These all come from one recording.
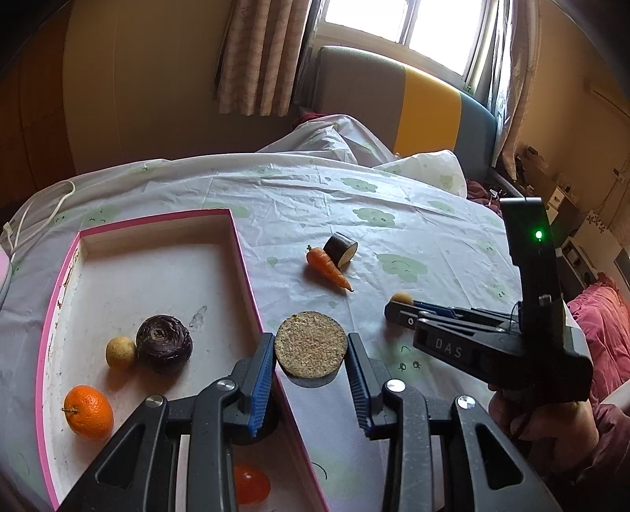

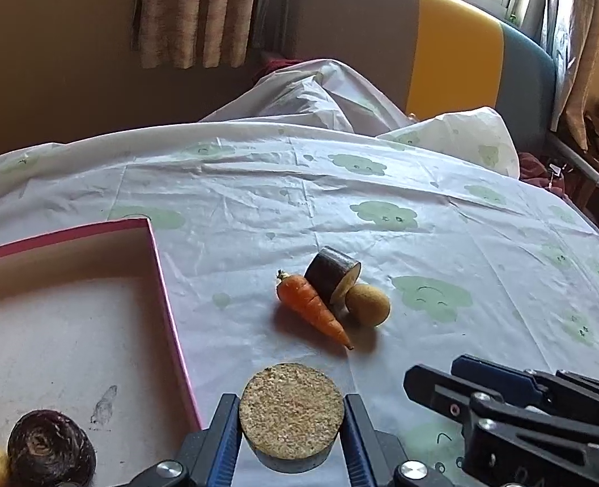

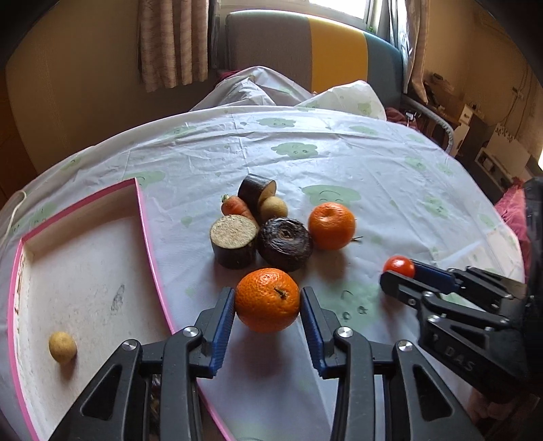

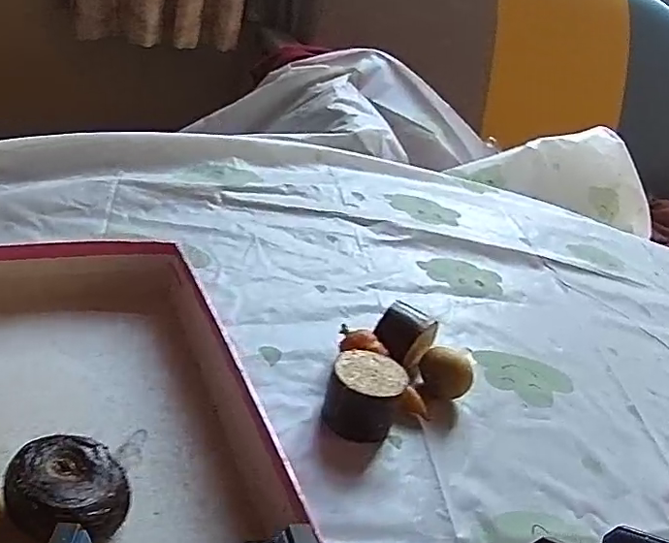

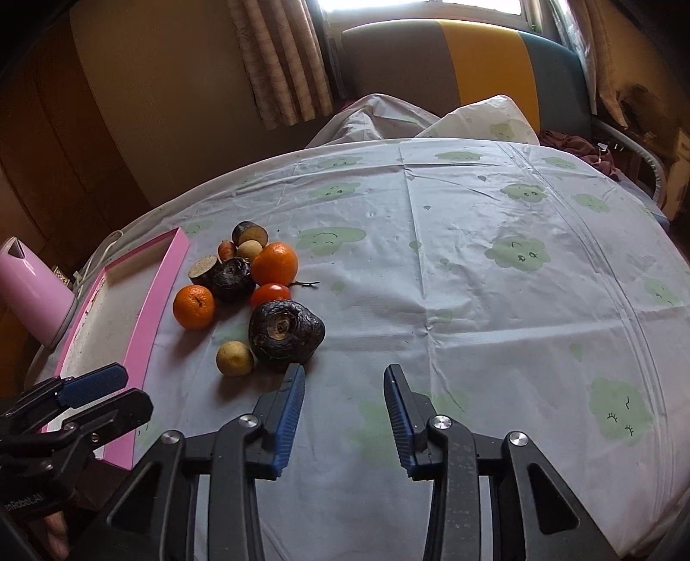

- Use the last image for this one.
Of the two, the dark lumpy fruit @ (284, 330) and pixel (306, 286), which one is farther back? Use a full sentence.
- Depth comparison of the dark lumpy fruit @ (284, 330) and pixel (306, 286): the farther is pixel (306, 286).
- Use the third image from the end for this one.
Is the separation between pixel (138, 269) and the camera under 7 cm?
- no
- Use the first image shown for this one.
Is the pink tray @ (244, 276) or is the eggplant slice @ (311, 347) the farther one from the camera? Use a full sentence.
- Of the pink tray @ (244, 276) and the eggplant slice @ (311, 347), the more distant from the viewpoint is the pink tray.
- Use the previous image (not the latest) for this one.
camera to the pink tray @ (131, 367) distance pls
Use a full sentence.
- From the look of it, the pink tray @ (131, 367) is 25.2 cm from the camera.
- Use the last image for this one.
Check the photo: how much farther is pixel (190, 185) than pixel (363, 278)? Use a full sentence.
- Subtracting the depth of pixel (363, 278) from that of pixel (190, 185) gives 109.9 cm.
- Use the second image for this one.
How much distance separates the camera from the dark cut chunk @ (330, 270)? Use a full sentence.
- The distance from the camera to the dark cut chunk @ (330, 270) is 21.0 cm.
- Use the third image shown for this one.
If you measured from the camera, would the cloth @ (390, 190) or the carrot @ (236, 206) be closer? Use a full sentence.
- Of the cloth @ (390, 190) and the carrot @ (236, 206), the shallower in depth is the carrot.
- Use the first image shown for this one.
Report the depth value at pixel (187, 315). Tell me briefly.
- The distance from the camera to pixel (187, 315) is 18.0 cm.
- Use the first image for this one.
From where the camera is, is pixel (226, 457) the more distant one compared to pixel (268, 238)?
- no
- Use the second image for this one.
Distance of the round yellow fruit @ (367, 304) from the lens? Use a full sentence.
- The camera is separated from the round yellow fruit @ (367, 304) by 20.3 cm.
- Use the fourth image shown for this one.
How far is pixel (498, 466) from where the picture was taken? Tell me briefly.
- The distance from the camera to pixel (498, 466) is 26.9 cm.
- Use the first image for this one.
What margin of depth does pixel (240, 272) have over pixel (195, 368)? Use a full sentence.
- Seen from the camera, pixel (240, 272) lies further off than pixel (195, 368) by about 4.7 cm.
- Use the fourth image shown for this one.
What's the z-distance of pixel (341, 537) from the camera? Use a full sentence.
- The distance between the camera and pixel (341, 537) comes out to 21.1 cm.
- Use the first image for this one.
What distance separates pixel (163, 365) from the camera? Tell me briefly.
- The camera sees pixel (163, 365) at a depth of 13.1 cm.
